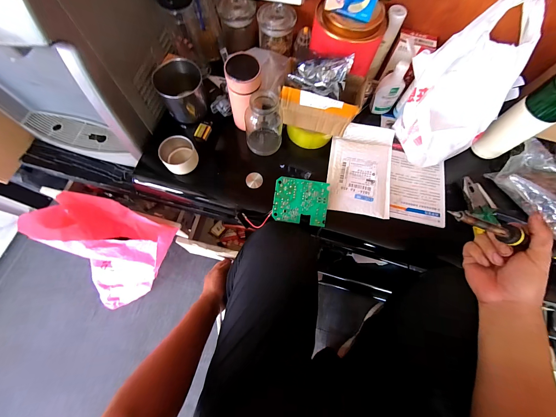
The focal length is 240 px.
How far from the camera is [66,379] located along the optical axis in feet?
2.486

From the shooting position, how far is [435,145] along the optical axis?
44.8 cm

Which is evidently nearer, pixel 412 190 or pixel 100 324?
pixel 412 190

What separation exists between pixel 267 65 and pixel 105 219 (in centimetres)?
54.1

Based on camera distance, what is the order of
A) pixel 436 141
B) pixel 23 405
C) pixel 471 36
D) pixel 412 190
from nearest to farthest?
1. pixel 471 36
2. pixel 436 141
3. pixel 412 190
4. pixel 23 405

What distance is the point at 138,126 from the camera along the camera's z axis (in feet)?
1.596

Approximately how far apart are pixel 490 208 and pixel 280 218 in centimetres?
41.0

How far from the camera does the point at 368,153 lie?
51.1 centimetres

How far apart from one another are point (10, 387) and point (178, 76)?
1066 mm

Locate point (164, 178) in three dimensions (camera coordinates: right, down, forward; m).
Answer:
(-0.273, -0.073, 0.586)

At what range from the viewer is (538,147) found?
1.592 ft

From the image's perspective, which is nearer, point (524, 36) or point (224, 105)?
point (524, 36)

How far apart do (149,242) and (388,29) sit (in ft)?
2.136

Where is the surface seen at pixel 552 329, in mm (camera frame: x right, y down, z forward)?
(832, 366, 739)

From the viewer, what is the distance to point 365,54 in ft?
1.455

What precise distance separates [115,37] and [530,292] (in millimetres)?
698

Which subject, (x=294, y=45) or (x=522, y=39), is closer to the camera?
(x=522, y=39)

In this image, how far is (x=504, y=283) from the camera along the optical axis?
0.328 meters

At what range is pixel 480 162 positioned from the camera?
565 millimetres

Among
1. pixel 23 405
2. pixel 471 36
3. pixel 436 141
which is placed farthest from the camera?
pixel 23 405

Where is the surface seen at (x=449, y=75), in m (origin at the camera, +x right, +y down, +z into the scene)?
(0.282, -0.219, 0.401)

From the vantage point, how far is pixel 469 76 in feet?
1.271

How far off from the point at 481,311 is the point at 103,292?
910 mm
